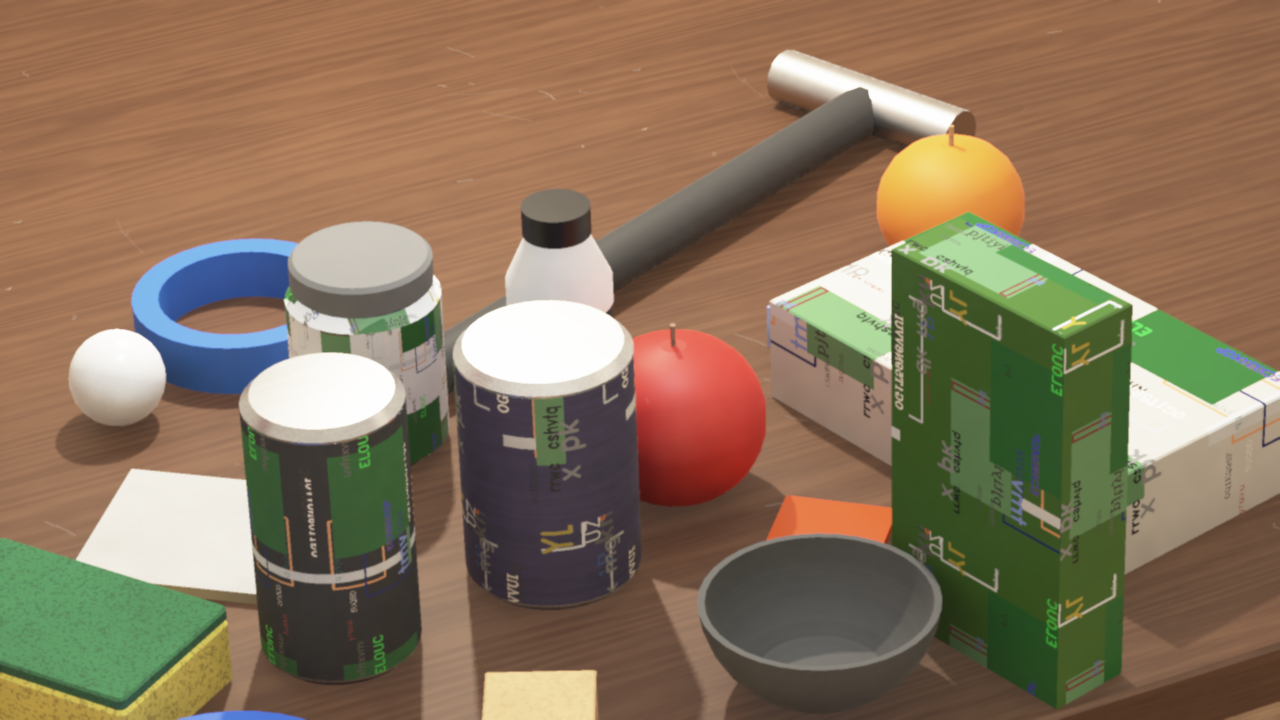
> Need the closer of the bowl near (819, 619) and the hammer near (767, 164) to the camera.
Of the two, the bowl near (819, 619) and the hammer near (767, 164), the one nearest the camera is the bowl.
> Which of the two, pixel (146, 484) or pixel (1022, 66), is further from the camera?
Of pixel (146, 484) and pixel (1022, 66), the one with the larger depth is pixel (1022, 66).
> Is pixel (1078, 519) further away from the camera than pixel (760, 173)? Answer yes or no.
No
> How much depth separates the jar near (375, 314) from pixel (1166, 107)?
Relative to the jar near (375, 314), pixel (1166, 107) is further back by 0.32 m.
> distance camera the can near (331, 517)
The distance from the camera to the can near (331, 517) is 1.71 m.
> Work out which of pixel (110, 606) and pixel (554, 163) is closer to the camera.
Measured from the camera, the closer of pixel (110, 606) and pixel (554, 163) is pixel (110, 606).
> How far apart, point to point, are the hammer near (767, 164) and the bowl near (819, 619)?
Taking depth into account, the hammer near (767, 164) and the bowl near (819, 619) are 0.37 m apart.
